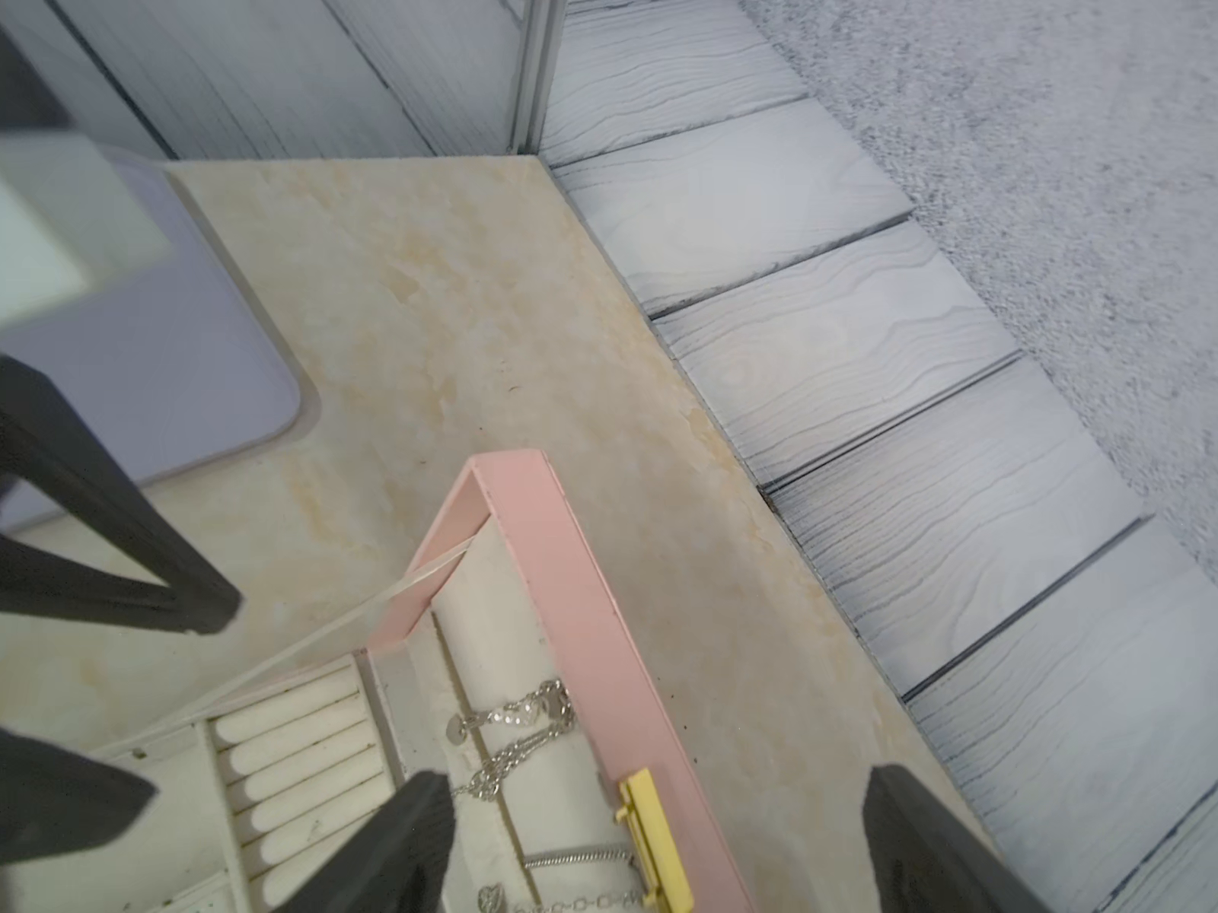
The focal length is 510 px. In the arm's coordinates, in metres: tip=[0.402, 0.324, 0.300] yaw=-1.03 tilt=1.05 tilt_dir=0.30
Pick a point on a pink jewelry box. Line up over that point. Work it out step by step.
Pink jewelry box: at (508, 486)
Spot straight below the gripper: (520, 795)
Gap right in the image ≈ -0.033 m
Gap up in the image ≈ 0.079 m
Image right, in the arm's axes = (cos(yaw), sin(yaw)) = (cos(-1.03), sin(-1.03)) = (0.515, -0.857)
Image up, in the arm's axes = (-sin(yaw), cos(yaw)) = (0.857, 0.515)
Move = gap right · image right + gap up · image up = -0.033 · (0.515, -0.857) + 0.079 · (0.857, 0.515) = (0.051, 0.069) m
New position = tip + move = (0.402, 0.324) + (0.051, 0.069) = (0.453, 0.393) m
Length of the move = √(0.051² + 0.069²) = 0.086 m
Lined up before moving (within 0.02 m)? 0.086 ≥ 0.02, so no
